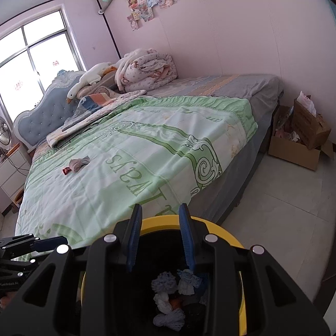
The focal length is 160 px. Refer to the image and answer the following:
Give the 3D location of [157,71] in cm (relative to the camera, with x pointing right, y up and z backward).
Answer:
(-9.9, 103.6, -147.5)

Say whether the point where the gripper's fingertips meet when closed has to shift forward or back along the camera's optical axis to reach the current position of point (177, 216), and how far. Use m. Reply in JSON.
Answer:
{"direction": "forward", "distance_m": 0.136}

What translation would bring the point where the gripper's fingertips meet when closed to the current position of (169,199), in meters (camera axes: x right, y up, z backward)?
(0.007, -0.036, -0.228)

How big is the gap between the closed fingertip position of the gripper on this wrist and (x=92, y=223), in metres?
0.247

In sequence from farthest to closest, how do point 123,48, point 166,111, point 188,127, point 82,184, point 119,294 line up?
point 123,48 → point 166,111 → point 188,127 → point 82,184 → point 119,294

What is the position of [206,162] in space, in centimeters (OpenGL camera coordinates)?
(10.4, 1.6, -42.3)

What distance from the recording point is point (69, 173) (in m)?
0.509

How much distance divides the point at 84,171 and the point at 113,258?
0.488m

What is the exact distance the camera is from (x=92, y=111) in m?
1.336

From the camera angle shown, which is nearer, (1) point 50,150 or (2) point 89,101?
(1) point 50,150

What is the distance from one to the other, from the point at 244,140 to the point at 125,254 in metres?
0.576

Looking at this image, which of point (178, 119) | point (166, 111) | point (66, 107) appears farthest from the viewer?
point (66, 107)

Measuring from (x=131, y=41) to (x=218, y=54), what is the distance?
1424 mm

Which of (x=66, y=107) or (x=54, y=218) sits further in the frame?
(x=66, y=107)

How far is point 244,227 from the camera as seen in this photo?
0.712 m

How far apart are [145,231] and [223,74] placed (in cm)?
158.7

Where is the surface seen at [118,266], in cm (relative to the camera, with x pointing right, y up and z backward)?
(-2.4, -4.8, -6.4)

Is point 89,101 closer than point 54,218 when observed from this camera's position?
No

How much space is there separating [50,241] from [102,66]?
2.245 m

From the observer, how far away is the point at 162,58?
58.33 inches

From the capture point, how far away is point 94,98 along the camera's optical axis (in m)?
1.527

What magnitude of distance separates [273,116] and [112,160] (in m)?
1.137

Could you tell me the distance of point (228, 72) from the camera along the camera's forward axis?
1.256 meters

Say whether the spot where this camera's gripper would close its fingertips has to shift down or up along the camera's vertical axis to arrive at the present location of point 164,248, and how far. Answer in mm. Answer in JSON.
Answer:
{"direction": "down", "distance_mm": 128}

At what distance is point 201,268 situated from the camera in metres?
0.065

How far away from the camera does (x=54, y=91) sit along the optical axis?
162.3 centimetres

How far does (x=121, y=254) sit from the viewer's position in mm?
70
